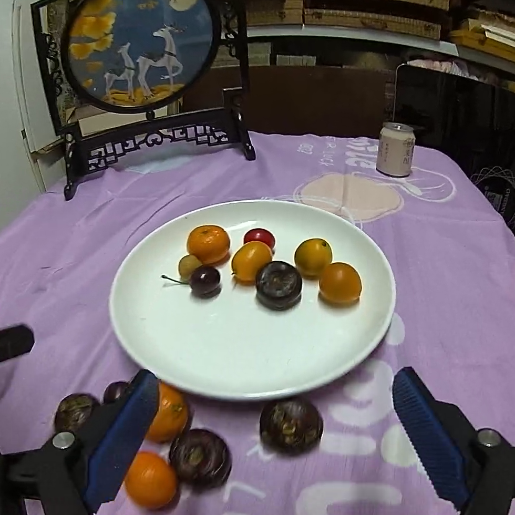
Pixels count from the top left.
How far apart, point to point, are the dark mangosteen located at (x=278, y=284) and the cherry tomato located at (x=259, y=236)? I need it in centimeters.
~7 centimeters.
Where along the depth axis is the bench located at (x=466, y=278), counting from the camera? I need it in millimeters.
~314 millimeters.
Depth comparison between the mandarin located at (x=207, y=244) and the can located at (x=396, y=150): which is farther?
The can.
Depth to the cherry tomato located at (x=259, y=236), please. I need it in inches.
~13 inches.
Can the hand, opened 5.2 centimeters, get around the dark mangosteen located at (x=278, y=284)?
Yes.
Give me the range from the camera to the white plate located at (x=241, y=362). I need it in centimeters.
~24 centimeters.
